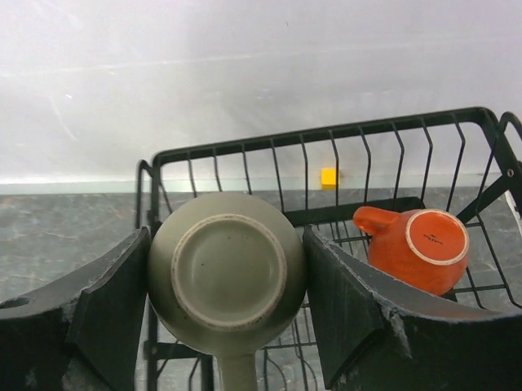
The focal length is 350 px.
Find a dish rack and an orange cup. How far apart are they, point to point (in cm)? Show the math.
Dish rack: at (298, 368), depth ≈ 41.1 cm
Orange cup: at (420, 238), depth ≈ 22.9 cm
Offset across the image ≈ 18.0 cm
Depth offset = 41.1 - 22.9 = 18.2 cm
Distance = √(offset across the image² + depth offset²) = √(18.0² + 18.2²) = 25.6 cm
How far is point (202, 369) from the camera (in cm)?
38.8
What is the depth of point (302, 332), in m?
0.428
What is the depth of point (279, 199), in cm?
53.0
